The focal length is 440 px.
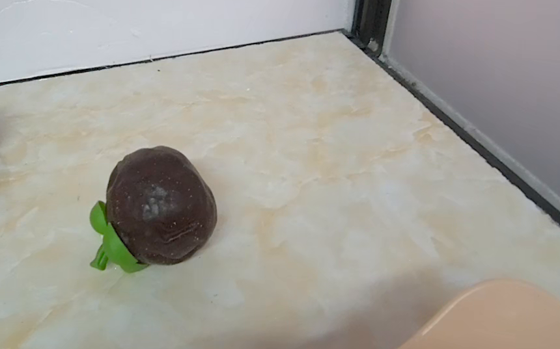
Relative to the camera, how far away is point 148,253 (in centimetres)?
21.6

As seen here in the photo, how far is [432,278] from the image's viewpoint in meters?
0.25

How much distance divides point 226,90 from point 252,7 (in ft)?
0.46

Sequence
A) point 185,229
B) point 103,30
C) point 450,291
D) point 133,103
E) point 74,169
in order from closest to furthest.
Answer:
point 185,229 < point 450,291 < point 74,169 < point 133,103 < point 103,30

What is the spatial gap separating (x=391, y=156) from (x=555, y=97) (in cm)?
12.9

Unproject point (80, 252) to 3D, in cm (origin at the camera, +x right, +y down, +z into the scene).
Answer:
(-12.0, 4.3, 24.9)

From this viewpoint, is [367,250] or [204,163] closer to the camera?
[367,250]

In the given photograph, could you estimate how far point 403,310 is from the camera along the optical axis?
0.773 feet

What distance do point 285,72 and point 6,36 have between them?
0.28 m

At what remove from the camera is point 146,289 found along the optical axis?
23.4 cm

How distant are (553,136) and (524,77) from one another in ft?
0.16

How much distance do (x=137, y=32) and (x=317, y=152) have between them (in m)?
0.25

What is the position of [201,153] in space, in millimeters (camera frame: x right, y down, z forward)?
(-60, -15, 322)

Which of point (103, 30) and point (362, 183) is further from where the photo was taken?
point (103, 30)

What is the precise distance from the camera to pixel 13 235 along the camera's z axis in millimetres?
254

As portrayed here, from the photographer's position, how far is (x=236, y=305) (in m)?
0.23

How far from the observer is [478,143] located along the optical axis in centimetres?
41.0

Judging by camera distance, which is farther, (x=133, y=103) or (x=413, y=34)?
(x=413, y=34)

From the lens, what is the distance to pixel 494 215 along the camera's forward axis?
0.29m

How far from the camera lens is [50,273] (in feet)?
0.78

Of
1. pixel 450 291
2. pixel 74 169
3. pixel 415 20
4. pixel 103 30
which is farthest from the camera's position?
pixel 415 20

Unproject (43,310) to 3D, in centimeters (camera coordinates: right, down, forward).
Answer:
(-12.5, 6.7, 21.9)

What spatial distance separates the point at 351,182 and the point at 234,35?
0.853 feet
